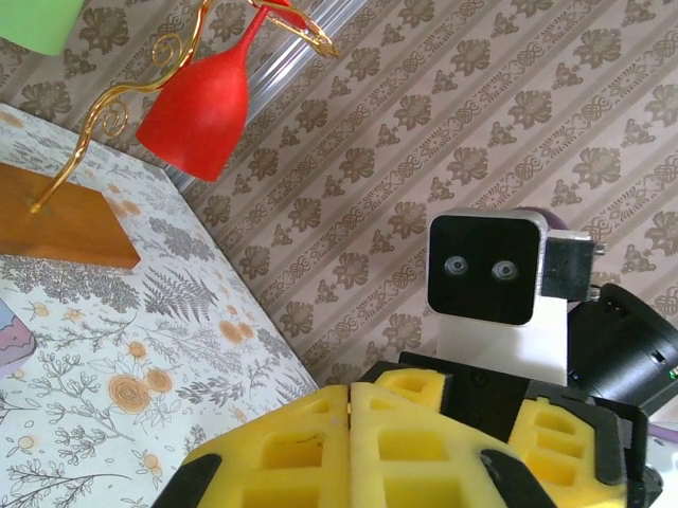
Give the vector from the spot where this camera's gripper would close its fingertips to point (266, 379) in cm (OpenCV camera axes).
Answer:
(-10.7, 13.8, 47.5)

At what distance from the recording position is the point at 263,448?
7.0 cm

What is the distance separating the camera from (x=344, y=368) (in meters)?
0.725

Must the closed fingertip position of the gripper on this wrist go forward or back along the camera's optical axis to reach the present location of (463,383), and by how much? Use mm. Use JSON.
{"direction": "forward", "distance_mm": 65}

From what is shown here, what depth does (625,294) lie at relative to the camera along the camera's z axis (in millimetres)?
212

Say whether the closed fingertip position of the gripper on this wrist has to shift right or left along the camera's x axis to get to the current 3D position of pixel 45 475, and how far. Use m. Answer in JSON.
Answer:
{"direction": "left", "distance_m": 0.198}

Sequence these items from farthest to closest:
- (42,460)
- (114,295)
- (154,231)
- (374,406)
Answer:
1. (154,231)
2. (114,295)
3. (42,460)
4. (374,406)

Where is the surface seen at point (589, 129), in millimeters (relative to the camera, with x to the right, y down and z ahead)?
(395, -201, 655)

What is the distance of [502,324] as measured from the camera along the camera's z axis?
160 millimetres

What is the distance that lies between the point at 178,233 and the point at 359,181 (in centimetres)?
32.7

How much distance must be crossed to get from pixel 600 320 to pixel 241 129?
32.7cm

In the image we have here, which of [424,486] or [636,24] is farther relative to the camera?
[636,24]

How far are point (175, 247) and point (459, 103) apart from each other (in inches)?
21.04

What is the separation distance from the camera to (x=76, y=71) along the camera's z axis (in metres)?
0.590

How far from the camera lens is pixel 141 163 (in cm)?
76.2

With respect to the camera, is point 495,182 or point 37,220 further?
point 495,182

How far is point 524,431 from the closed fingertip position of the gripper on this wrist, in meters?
0.057

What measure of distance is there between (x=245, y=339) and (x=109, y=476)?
1.001 feet

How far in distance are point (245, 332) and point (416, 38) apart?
60.3cm

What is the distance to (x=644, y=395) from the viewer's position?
0.200m

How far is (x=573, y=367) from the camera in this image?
20.6 centimetres

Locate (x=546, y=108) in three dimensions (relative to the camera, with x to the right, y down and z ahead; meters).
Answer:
(0.337, -0.242, 0.677)

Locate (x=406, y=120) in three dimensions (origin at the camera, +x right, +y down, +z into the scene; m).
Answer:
(0.115, -0.243, 0.743)

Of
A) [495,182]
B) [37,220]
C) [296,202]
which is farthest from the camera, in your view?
[296,202]

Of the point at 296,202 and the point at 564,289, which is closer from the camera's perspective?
the point at 564,289

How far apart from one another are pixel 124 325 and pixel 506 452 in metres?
0.444

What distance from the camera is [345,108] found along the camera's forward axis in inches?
30.69
